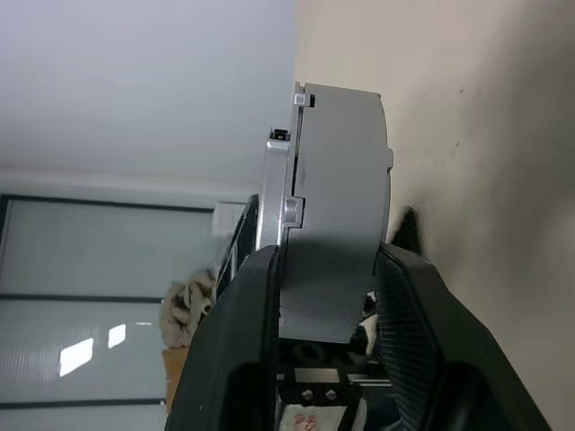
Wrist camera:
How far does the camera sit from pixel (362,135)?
about 10.2 cm
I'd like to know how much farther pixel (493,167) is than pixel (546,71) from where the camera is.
about 2.8 cm
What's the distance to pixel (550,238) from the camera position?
about 14.7 cm
